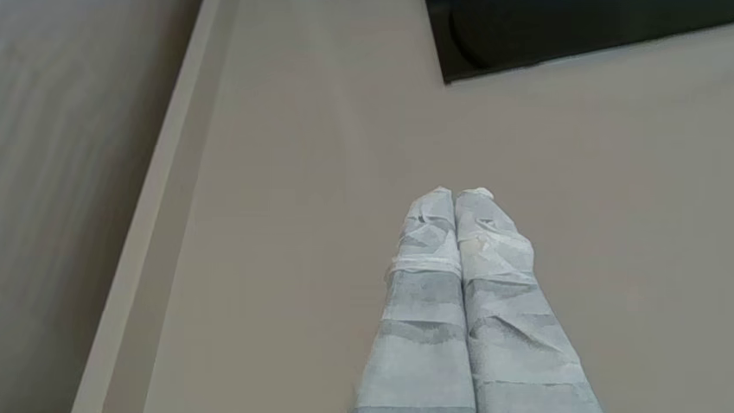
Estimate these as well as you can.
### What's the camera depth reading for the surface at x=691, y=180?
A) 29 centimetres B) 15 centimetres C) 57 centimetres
A) 29 centimetres

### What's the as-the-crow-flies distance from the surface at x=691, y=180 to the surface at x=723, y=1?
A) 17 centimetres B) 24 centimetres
A) 17 centimetres

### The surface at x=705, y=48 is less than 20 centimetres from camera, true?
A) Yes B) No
B) No

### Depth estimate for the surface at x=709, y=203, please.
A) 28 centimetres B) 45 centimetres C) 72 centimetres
A) 28 centimetres

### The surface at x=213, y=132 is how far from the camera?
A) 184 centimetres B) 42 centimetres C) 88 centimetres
B) 42 centimetres

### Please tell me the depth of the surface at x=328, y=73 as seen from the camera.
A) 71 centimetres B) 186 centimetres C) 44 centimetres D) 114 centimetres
C) 44 centimetres

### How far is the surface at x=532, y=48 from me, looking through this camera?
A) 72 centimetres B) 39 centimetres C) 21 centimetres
B) 39 centimetres

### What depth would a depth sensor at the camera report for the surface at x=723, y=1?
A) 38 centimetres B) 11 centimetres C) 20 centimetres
A) 38 centimetres

